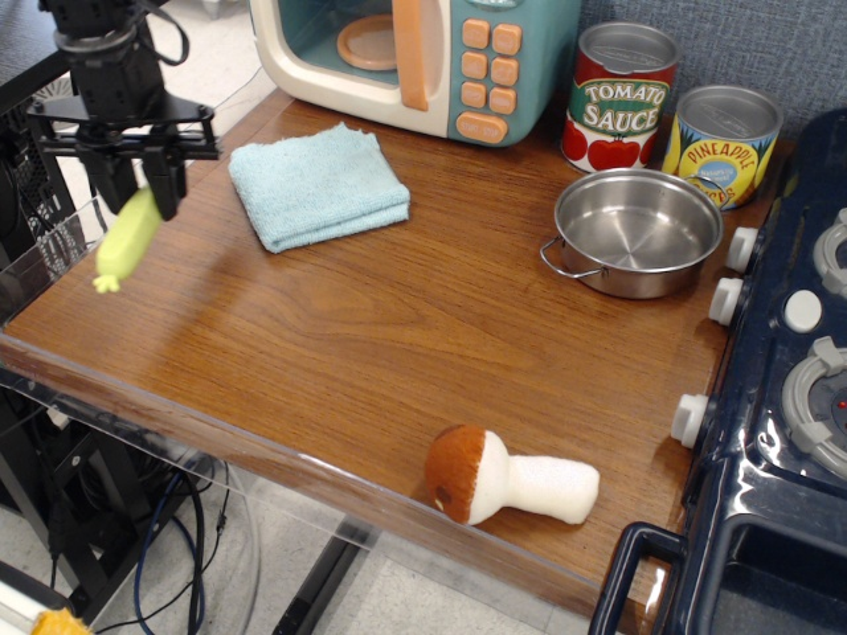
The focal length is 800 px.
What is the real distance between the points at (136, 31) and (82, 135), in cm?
6.8
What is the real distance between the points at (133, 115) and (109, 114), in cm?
1.3
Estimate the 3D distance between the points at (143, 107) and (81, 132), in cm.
4.1
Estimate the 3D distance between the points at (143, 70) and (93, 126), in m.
0.045
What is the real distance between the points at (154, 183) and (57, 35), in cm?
9.0
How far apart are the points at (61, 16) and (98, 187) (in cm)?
10.2
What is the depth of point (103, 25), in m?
0.400
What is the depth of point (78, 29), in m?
0.400
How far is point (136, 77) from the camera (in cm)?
43.1
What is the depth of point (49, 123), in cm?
45.3
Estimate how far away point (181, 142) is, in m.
0.453
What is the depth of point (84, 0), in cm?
39.1
